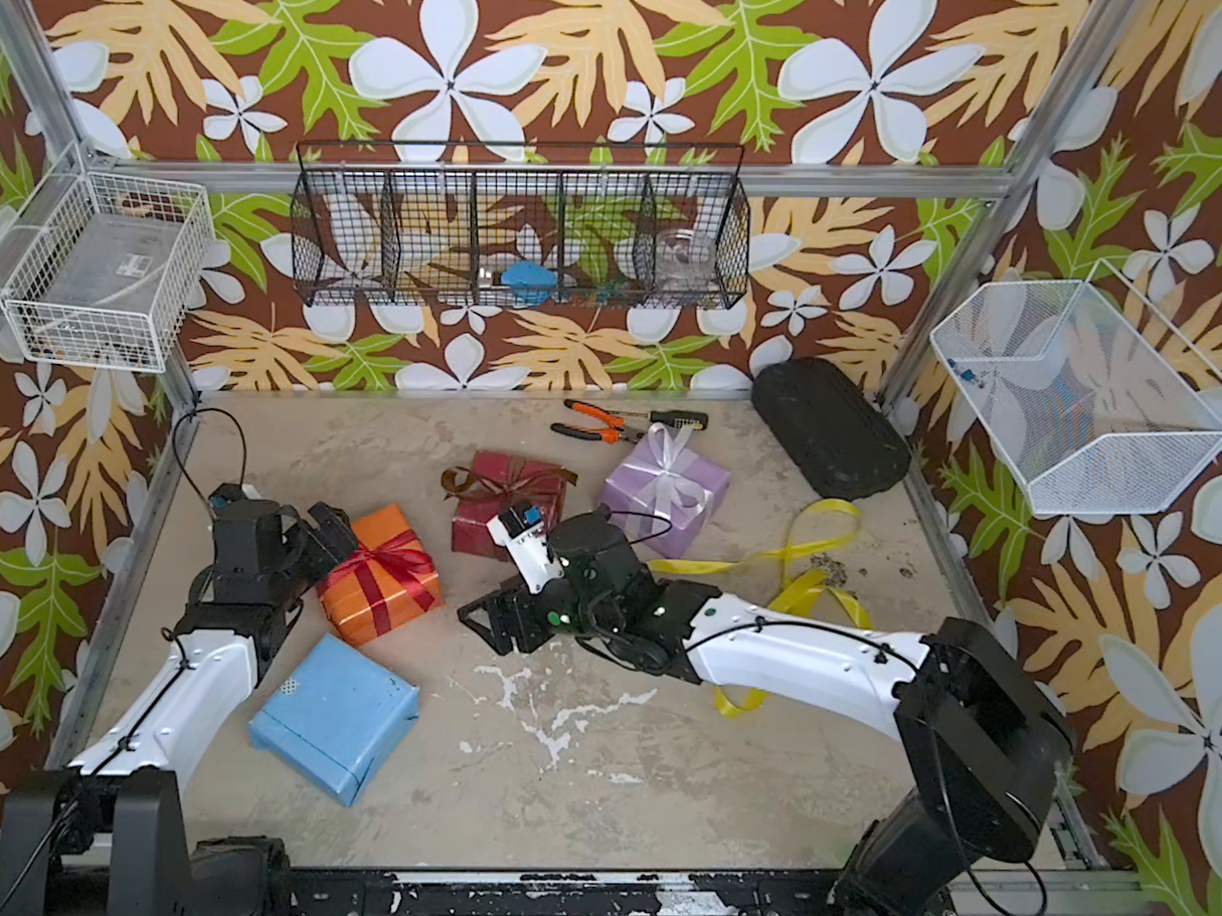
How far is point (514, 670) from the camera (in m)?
0.933
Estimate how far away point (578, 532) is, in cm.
68.0
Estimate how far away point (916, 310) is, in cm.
114.1
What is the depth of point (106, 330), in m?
0.782
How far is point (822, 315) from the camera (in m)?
1.149
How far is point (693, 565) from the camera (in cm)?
103.2
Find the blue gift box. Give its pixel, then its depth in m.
(335, 718), 0.823 m
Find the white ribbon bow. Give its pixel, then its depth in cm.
(668, 452), 103.2 cm
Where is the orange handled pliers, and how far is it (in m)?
(616, 430), 1.159 m
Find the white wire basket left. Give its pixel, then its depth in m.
(101, 266), 0.870 m
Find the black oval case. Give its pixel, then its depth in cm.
(818, 416), 113.2 cm
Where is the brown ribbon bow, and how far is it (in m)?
(458, 480), 1.021 m
